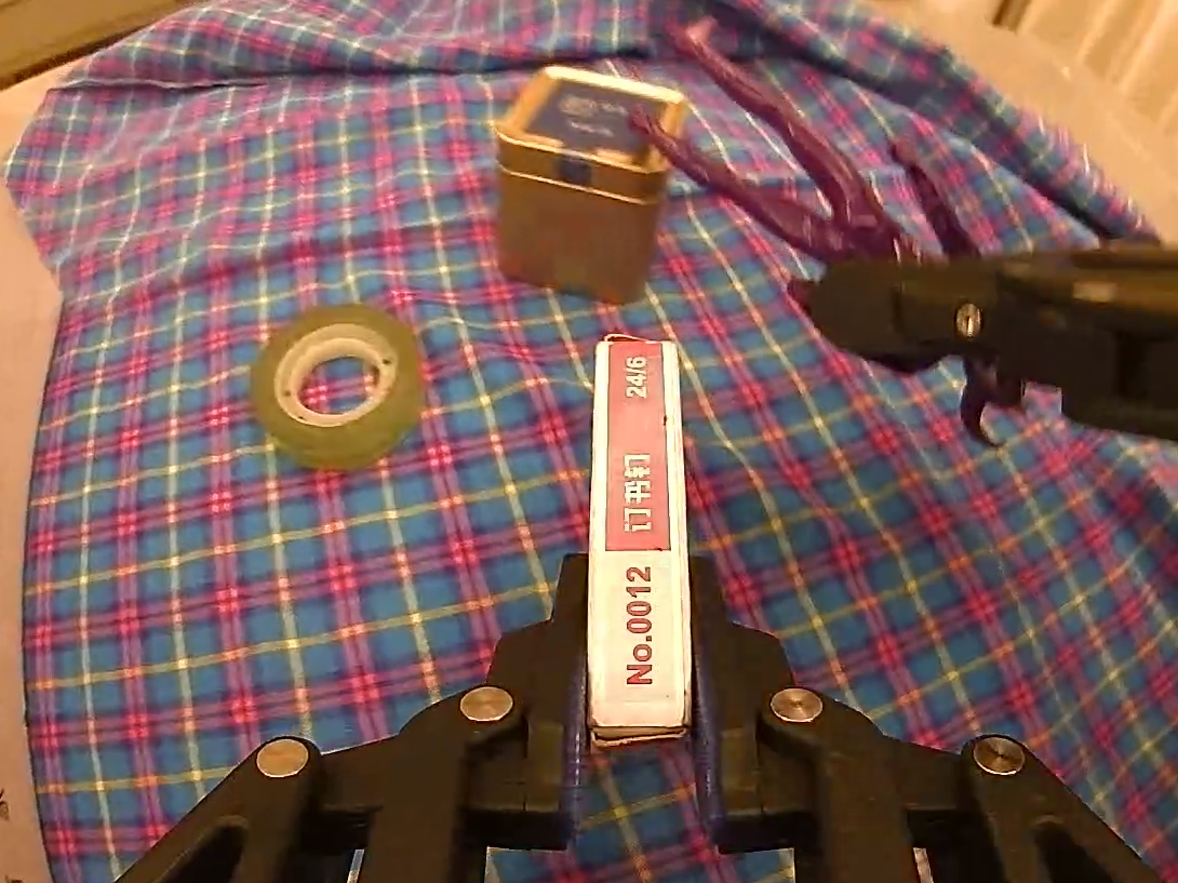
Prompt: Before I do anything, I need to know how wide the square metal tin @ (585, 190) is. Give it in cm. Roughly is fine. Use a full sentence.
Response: The square metal tin @ (585, 190) measures 5 cm across.

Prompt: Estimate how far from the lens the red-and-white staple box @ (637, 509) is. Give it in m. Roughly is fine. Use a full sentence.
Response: From where the picture was taken, the red-and-white staple box @ (637, 509) is about 0.10 m away.

